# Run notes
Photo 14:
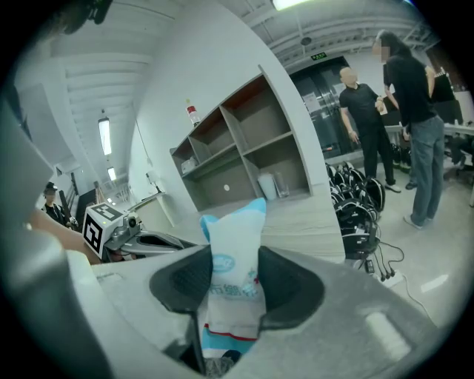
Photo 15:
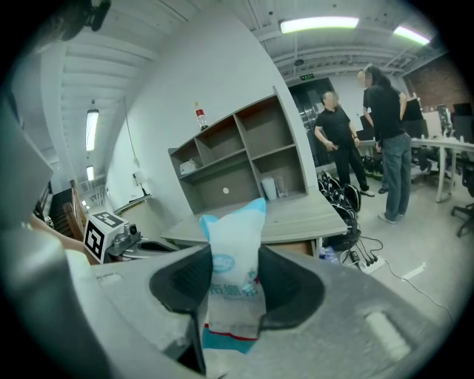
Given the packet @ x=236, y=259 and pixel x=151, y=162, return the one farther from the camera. Pixel x=151, y=162 is the farther one.
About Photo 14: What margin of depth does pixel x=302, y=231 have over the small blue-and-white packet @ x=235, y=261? Approximately 19.6 cm.
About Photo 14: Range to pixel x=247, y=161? 55.1 cm.
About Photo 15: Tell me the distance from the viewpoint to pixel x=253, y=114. 62.5 cm from the camera.
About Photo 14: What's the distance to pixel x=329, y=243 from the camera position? 20.0 cm or so.
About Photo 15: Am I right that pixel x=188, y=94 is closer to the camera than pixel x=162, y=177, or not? Yes.
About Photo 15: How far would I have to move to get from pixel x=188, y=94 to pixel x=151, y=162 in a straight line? Roughly 88.9 cm.
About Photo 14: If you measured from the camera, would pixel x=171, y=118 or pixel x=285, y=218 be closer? Looks like pixel x=285, y=218.
